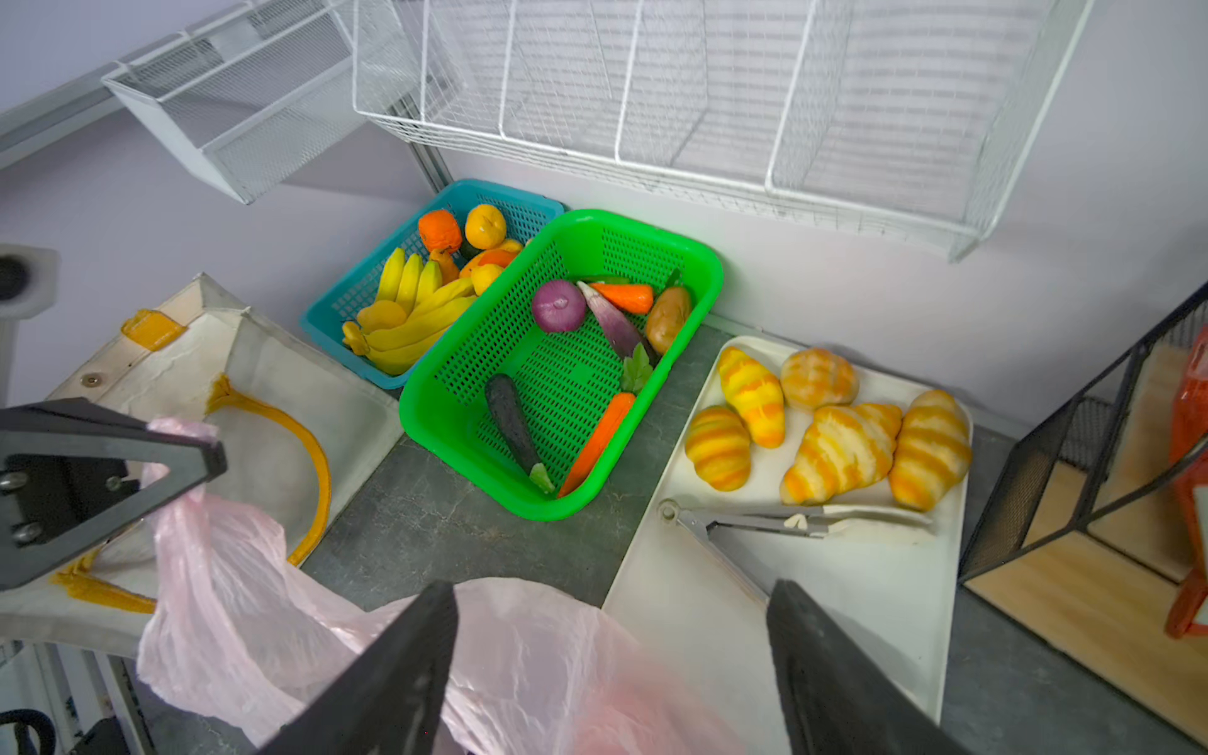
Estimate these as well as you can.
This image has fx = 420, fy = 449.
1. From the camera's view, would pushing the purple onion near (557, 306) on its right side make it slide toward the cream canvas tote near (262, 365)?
yes
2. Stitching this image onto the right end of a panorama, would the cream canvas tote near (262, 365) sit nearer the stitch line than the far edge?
yes
